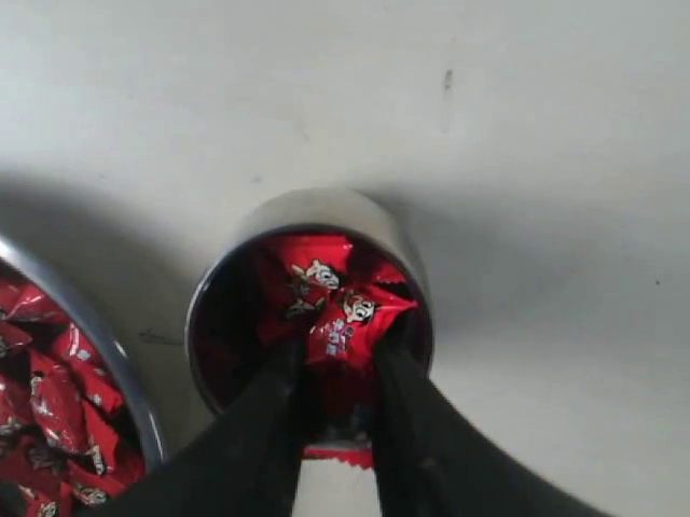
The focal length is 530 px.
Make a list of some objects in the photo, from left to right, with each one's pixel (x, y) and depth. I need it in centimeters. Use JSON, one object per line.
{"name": "metal bowl", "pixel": [37, 271], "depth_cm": 18.1}
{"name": "metal bowl", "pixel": [218, 312], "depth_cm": 15.0}

